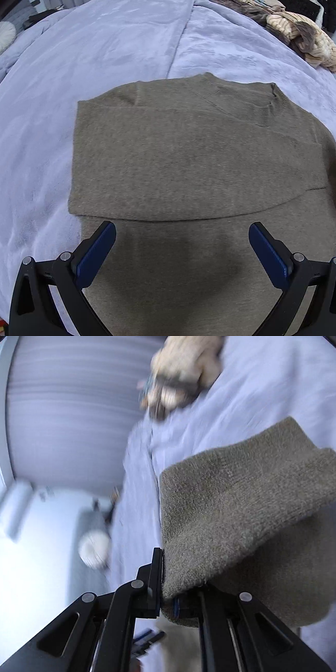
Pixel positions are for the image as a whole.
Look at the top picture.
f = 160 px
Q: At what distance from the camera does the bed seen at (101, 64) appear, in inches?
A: Maybe 8.2 inches.
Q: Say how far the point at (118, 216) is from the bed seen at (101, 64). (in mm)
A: It's about 234 millimetres.
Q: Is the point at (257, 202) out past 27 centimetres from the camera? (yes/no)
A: no
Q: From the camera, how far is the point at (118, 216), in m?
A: Approximately 0.142 metres.
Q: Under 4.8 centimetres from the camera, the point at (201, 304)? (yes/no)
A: no
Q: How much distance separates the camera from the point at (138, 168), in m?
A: 0.157 metres or so.
